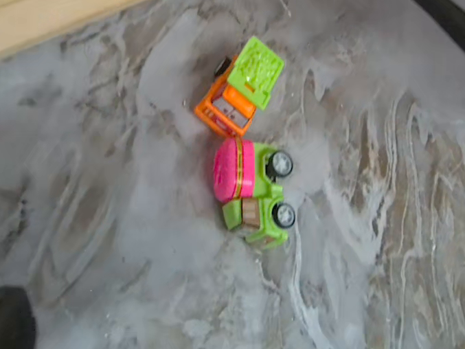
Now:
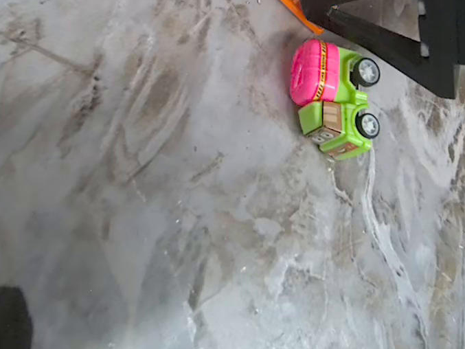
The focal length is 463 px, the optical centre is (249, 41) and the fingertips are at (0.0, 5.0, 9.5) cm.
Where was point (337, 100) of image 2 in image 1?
[255, 196]
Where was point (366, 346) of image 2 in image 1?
out of view
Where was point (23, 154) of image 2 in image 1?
out of view
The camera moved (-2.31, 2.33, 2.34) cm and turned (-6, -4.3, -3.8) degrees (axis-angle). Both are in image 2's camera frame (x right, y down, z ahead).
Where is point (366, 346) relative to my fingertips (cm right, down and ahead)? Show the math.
In image 1: out of view, so can't triangulate
Depth by eye ~ 20.6 cm
Right of the camera ~ 5.2 cm
Down from the camera ~ 12.7 cm
Offset = (right, down, depth) - fingertips = (5.2, 12.7, 20.6) - (0.0, 5.0, 9.5) = (5.2, 7.7, 11.1) cm
Between the fingers? no
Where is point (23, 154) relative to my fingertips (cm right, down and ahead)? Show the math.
In image 1: out of view, so can't triangulate
Depth by eye ~ 17.0 cm
Right of the camera ~ -8.3 cm
Down from the camera ~ 3.8 cm
Offset = (right, down, depth) - fingertips = (-8.3, 3.8, 17.0) - (0.0, 5.0, 9.5) = (-8.3, -1.2, 7.5) cm
Between the fingers? no
